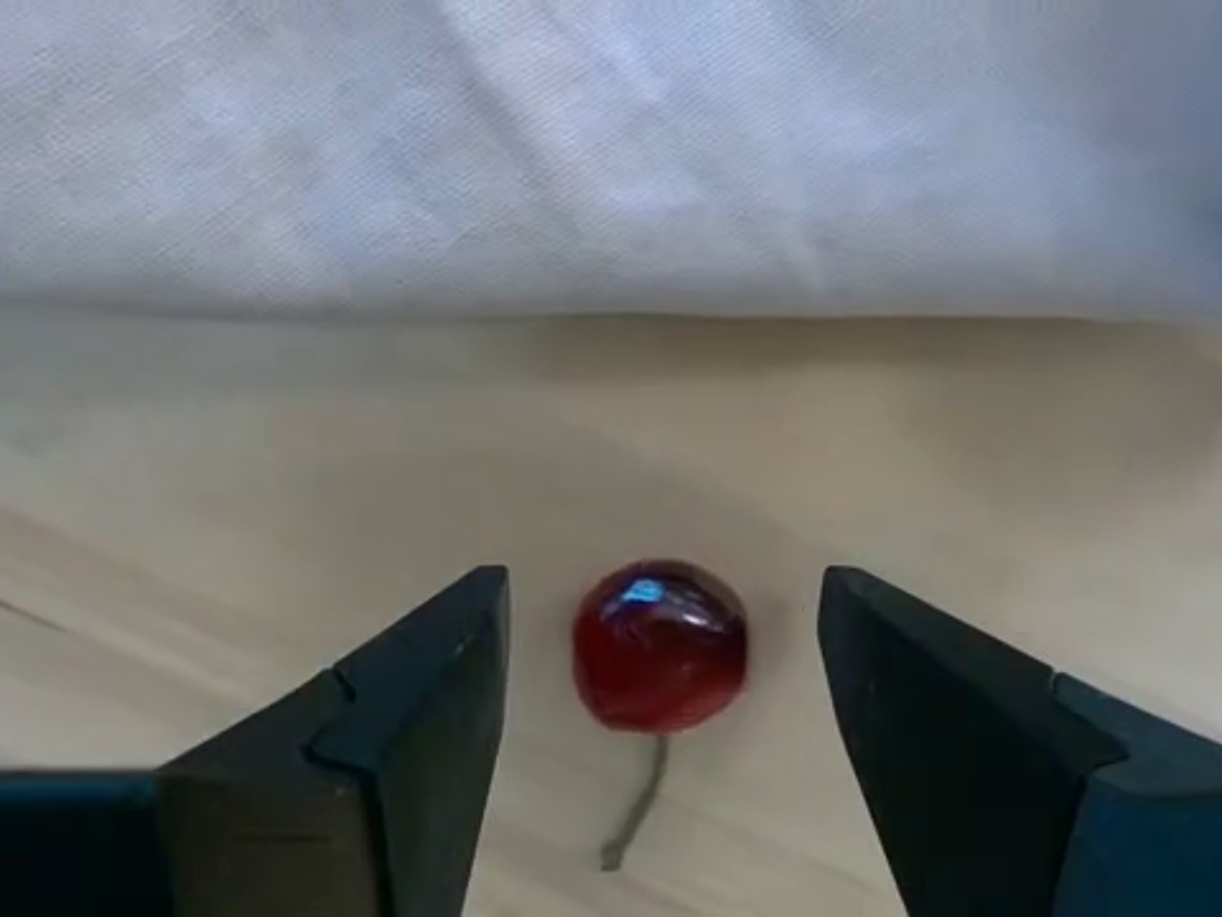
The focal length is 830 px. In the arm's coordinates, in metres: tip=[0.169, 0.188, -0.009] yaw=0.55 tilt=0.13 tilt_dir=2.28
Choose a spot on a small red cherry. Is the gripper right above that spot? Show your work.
Small red cherry: pixel (658, 645)
Spot straight below the gripper: (684, 610)
Offset right in the image ≈ -0.003 m
Offset up in the image ≈ -0.003 m
Image right, in the arm's axes = (cos(yaw), sin(yaw)) = (cos(0.55), sin(0.55)) = (0.853, 0.523)
Image up, in the arm's axes = (-sin(yaw), cos(yaw)) = (-0.523, 0.853)
Move = offset right × image right + offset up × image up = -0.003 × (0.853, 0.523) + (-0.003) × (-0.523, 0.853) = (-0.001, -0.004) m
Goal = tip + move = (0.169, 0.188) + (-0.001, -0.004) = (0.168, 0.184) m
Length of the move = √((-0.001)² + (-0.004)²) = 0.004 m
Lined up (within 0.02 m)? 0.004 < 0.02, so yes
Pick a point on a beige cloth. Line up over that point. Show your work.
Beige cloth: pixel (602, 138)
Spot straight below the gripper: (684, 610)
Offset right in the image ≈ -0.011 m
Offset up in the image ≈ 0.057 m
Image right, in the arm's axes = (cos(yaw), sin(yaw)) = (cos(0.55), sin(0.55)) = (0.853, 0.523)
Image up, in the arm's axes = (-sin(yaw), cos(yaw)) = (-0.523, 0.853)
Move = offset right × image right + offset up × image up = -0.011 × (0.853, 0.523) + 0.057 × (-0.523, 0.853) = (-0.039, 0.043) m
Goal = tip + move = (0.169, 0.188) + (-0.039, 0.043) = (0.130, 0.231) m
Length of the move = √((-0.039)² + 0.043²) = 0.058 m
Lined up already (within 0.02 m)? 0.058 ≥ 0.02, so no
